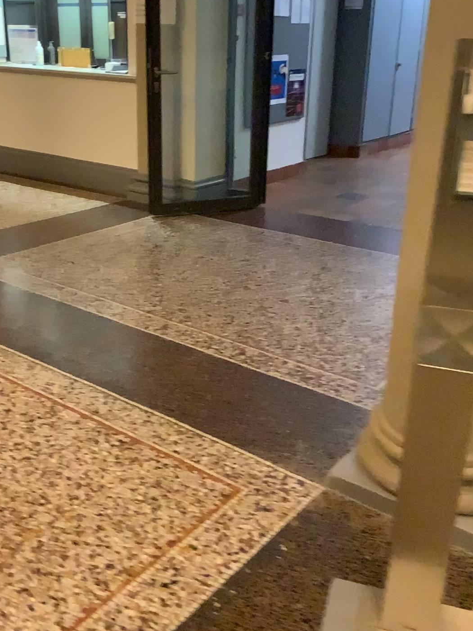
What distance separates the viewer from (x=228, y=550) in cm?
201

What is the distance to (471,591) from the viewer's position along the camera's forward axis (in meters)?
1.93

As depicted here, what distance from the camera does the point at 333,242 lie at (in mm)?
4822

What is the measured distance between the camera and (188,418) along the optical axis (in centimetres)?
264

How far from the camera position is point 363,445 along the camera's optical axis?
2.25 meters

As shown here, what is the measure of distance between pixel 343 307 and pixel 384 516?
5.46ft

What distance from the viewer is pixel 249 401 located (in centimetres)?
278

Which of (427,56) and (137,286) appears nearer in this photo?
(427,56)

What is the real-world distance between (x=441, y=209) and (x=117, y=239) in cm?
354

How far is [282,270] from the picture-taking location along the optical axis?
424cm

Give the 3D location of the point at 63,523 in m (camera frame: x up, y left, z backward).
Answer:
(-0.60, 0.50, -2.07)

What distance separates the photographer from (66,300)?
12.1 feet

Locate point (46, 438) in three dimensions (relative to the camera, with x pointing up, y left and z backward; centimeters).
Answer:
(-43, 66, -248)

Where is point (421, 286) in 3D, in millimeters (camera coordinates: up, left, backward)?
(61, -391, -1541)

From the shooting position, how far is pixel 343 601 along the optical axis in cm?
182

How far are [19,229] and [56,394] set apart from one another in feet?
7.87

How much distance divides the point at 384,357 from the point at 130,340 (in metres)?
1.12

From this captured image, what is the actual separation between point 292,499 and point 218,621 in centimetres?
53

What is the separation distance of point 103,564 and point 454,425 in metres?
1.02
